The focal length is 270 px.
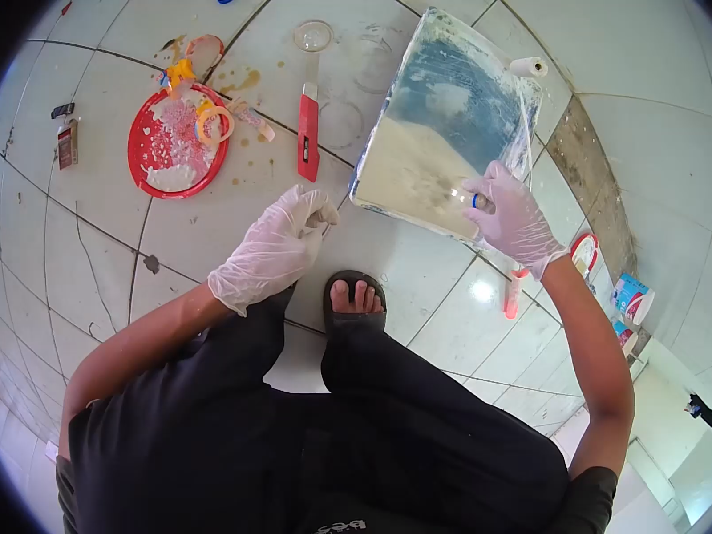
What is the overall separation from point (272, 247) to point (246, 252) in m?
0.03

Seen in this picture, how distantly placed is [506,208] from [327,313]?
0.35m

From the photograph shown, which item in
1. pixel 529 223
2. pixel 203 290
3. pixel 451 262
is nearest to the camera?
pixel 203 290

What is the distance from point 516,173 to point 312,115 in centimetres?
35.9

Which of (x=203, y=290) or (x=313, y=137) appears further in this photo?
(x=313, y=137)

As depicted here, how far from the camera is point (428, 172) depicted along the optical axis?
418mm

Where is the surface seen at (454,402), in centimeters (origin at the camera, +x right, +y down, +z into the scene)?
(11.6, 16.3, 28.4)

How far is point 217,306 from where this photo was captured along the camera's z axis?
21.9cm

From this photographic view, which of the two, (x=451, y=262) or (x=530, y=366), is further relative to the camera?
(x=530, y=366)

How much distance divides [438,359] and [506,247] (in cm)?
45.8

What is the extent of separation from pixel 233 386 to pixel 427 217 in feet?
1.25

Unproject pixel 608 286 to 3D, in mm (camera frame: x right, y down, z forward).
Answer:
(1053, 77, 777)

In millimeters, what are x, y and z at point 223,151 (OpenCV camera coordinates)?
(-198, -170, 344)

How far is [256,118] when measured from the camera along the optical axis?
0.35 m

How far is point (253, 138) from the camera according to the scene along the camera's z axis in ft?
1.19

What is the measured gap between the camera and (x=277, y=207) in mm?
263

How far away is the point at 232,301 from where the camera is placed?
224 millimetres

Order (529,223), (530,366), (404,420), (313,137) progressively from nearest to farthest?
(529,223)
(404,420)
(313,137)
(530,366)

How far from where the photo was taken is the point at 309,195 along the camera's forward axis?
0.903 feet

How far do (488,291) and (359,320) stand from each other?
1.105ft

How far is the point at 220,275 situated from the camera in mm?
231

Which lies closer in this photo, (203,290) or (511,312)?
(203,290)

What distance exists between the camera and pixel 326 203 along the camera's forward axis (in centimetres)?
29.4
